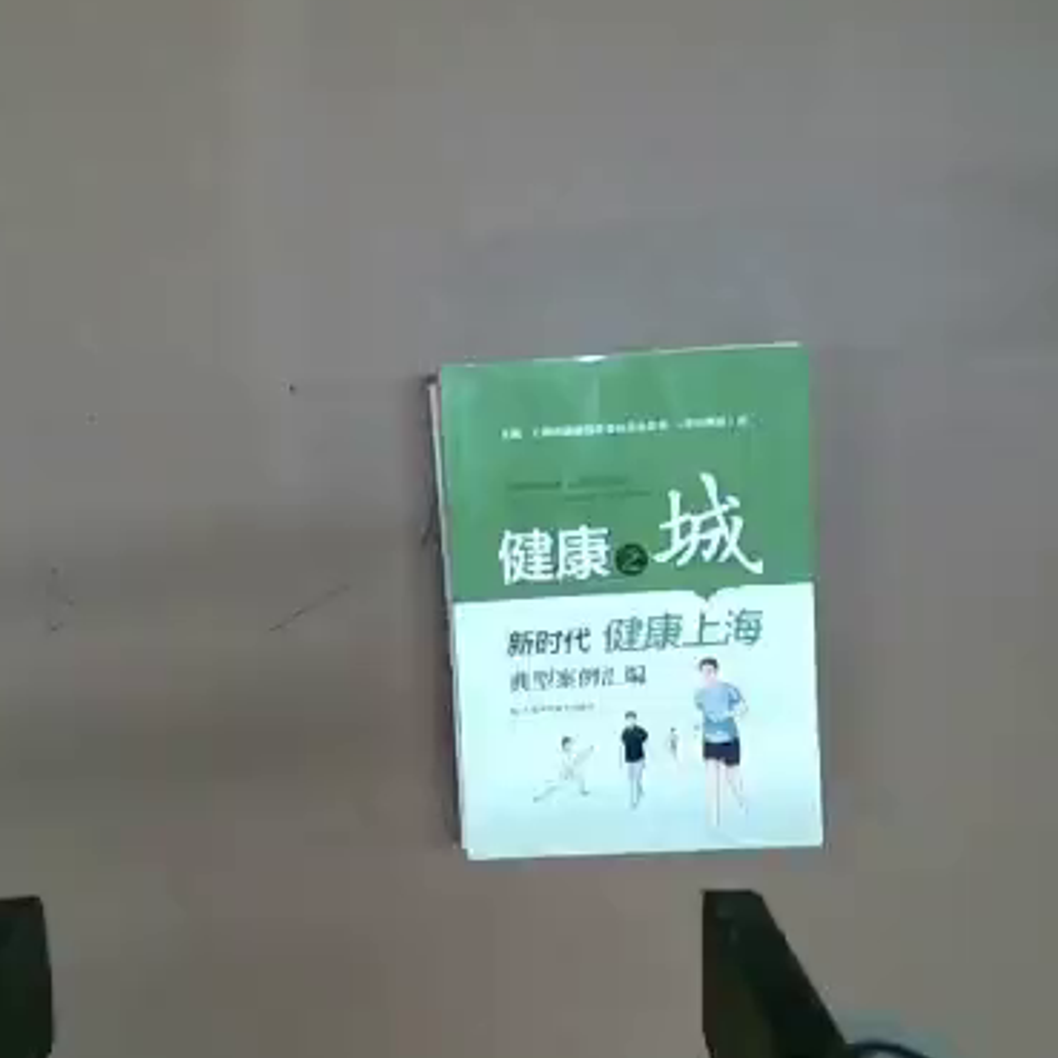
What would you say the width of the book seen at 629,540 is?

17.4 centimetres.

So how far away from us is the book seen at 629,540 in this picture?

52.7 centimetres.

